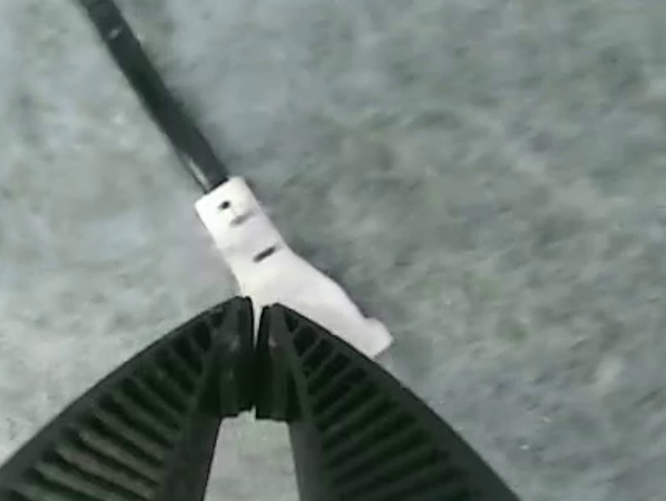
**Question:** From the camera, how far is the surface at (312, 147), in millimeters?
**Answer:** It's about 127 mm away.

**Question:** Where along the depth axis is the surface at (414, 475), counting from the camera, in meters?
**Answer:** Roughly 0.092 m.

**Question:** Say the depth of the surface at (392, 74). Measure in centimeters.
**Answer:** Depth: 12.4 cm.

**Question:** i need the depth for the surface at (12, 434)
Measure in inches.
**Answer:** Depth: 5.6 in.

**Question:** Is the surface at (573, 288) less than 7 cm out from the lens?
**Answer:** No.

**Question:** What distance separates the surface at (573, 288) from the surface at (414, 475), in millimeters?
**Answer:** That's roughly 59 mm.

